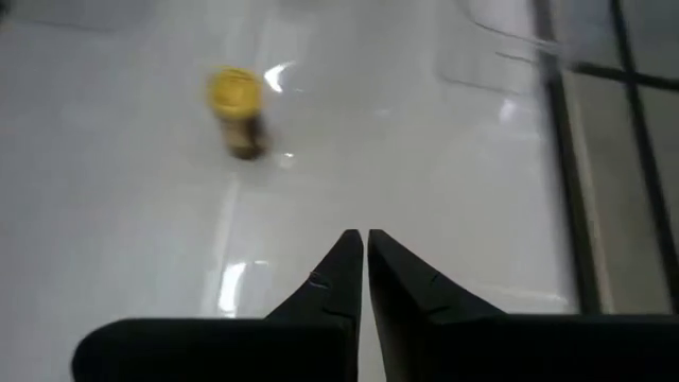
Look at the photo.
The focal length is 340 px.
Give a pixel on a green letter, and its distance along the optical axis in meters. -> There isn't a green letter in this view.
